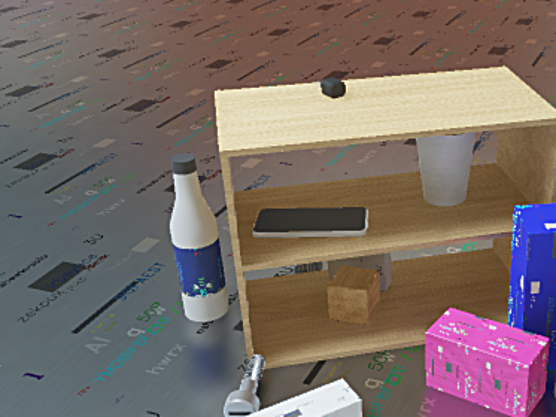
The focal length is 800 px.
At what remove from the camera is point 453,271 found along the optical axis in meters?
1.169

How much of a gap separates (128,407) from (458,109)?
0.529m

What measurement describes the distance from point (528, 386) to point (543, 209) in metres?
0.210

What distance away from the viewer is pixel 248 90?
107.1 cm

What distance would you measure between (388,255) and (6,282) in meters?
0.575

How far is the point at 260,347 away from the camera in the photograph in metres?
1.052

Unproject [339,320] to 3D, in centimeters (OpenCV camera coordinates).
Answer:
(8.2, 15.2, 108.7)

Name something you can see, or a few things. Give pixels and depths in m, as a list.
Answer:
- cup (444, 167): 1.012 m
- bolt (246, 398): 0.921 m

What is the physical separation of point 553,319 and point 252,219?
40.2cm

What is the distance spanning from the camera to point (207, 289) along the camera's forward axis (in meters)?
1.111

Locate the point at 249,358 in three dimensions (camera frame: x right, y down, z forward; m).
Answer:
(-0.034, 0.186, 1.013)

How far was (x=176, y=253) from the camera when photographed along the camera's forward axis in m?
1.100

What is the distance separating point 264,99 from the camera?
1035 mm

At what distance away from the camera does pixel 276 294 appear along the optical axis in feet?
3.816

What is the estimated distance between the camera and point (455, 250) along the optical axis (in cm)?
123.7
